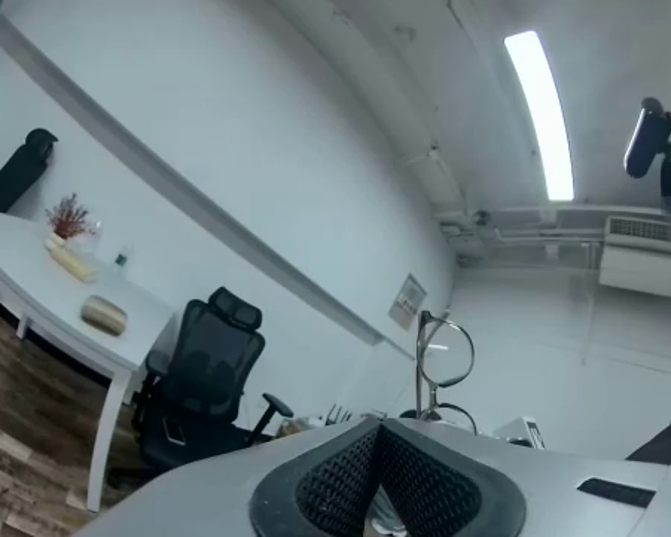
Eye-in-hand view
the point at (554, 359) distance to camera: 4.7 ft
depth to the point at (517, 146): 5.0 ft
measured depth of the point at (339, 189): 6.3 ft
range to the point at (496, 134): 5.2 ft
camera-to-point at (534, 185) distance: 5.4 ft
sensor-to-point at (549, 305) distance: 5.8 ft
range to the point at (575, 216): 5.1 ft
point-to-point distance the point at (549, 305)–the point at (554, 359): 2.1 ft
